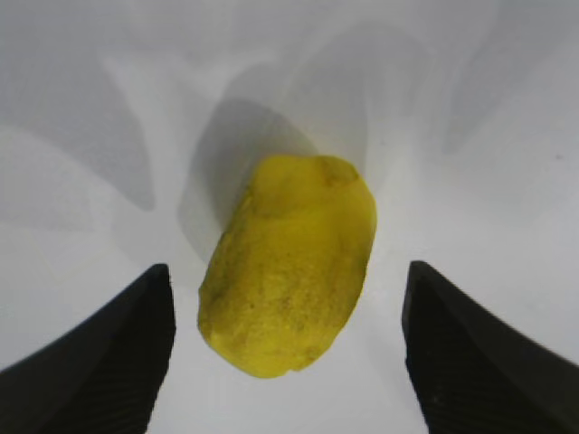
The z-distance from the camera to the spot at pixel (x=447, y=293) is 0.10 m.
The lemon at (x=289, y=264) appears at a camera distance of 0.12 m.
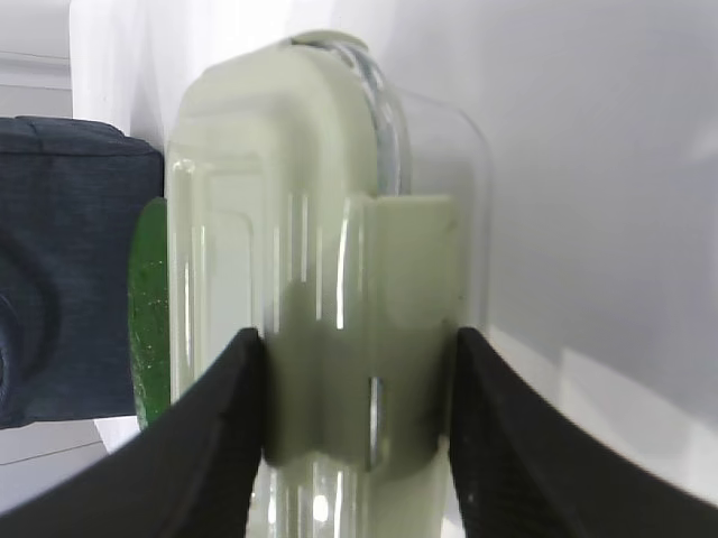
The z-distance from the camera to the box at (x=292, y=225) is 0.10 m.
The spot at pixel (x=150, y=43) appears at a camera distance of 0.42 m.
